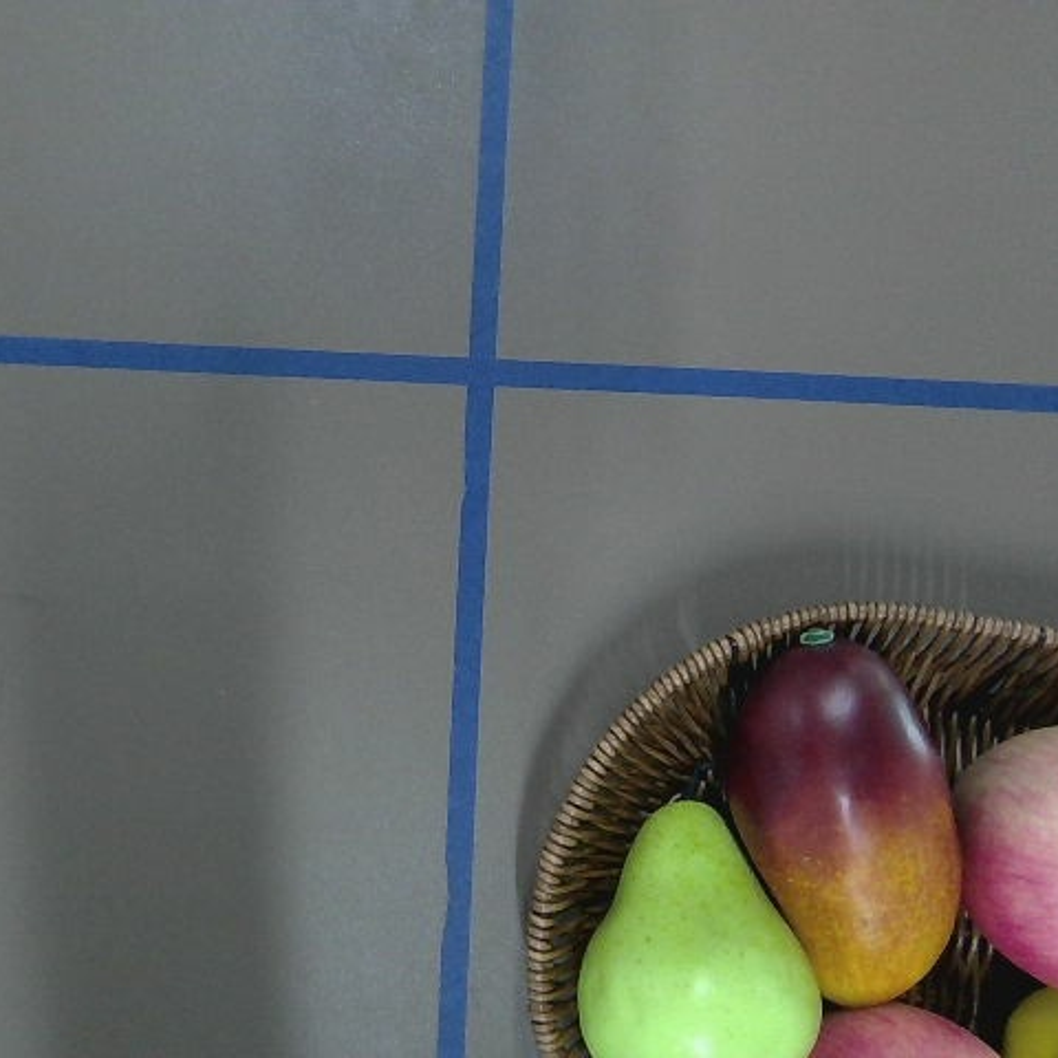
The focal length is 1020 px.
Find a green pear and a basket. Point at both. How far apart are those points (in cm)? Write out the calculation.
Green pear: at (697, 959), depth: about 30.6 cm
Basket: at (633, 730), depth: about 33.5 cm
Difference in the image plane: about 6.5 cm
Depth difference = 33.5 - 30.6 = 2.9 cm
Total distance = sqrt(difference in the image plane^2 + depth difference^2) = sqrt(6.5^2 + 2.9^2) = 7.1 cm
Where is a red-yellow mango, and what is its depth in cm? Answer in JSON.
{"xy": [843, 818], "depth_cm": 30.8}
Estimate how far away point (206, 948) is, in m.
0.370
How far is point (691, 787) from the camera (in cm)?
36.7
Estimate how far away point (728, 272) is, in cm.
37.9
